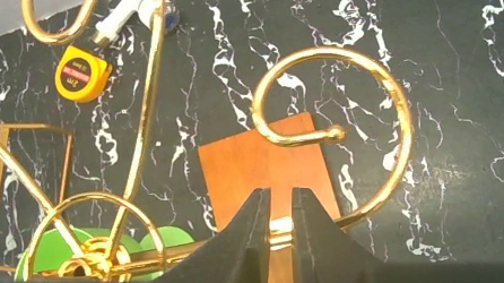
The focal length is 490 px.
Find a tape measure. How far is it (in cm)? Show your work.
Position in the image: (84, 71)
Opposite edges: (57, 66), (104, 87)
Apparent span = √((104 - 57)² + (87 - 66)²) = 51 px
True span ≈ 6.0 cm
Depth = focal length × true span / apparent span = 490 × 6.0 / 51 = 57.6 cm
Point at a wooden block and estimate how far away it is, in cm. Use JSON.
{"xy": [248, 163], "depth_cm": 48.9}
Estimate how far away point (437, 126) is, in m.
0.472
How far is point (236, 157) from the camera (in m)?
0.493
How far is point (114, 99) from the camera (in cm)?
55.6
